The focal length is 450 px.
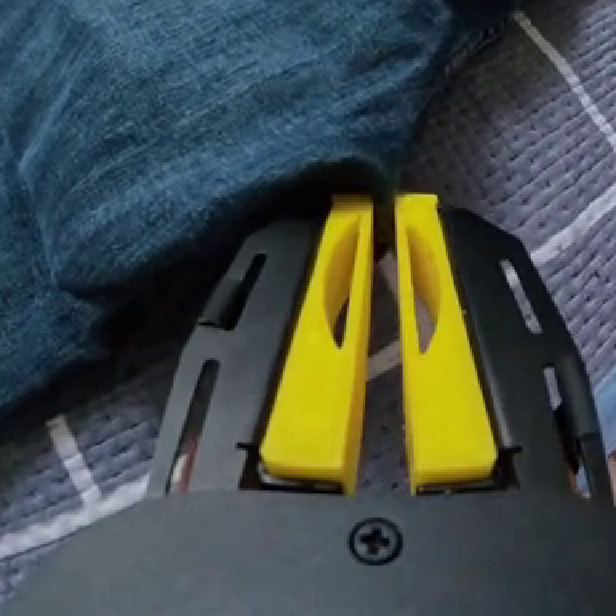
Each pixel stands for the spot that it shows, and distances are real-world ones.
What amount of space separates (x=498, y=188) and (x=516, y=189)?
0.011 metres

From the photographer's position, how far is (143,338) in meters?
0.216

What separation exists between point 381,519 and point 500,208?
0.213 metres

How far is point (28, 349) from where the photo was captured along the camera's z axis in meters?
0.182

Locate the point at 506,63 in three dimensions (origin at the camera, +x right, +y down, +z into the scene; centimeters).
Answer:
(12.7, -15.5, 24.0)

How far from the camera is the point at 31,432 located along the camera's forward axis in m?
0.209

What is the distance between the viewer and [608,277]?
8.95 inches

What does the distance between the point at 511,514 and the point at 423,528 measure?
0.46 inches

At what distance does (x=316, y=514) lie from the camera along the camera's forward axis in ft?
0.196

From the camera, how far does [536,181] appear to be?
23.2 centimetres

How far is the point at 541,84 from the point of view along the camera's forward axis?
239mm

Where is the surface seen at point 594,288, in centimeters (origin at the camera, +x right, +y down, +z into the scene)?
(16.3, -0.4, 22.6)

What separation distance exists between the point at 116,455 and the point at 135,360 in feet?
0.158

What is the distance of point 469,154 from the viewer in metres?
0.233

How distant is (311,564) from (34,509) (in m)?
0.220

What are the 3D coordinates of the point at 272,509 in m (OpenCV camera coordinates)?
(-0.005, 0.028, 0.061)

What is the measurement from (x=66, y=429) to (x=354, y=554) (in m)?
0.203

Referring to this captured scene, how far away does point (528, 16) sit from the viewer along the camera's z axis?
24.4 centimetres
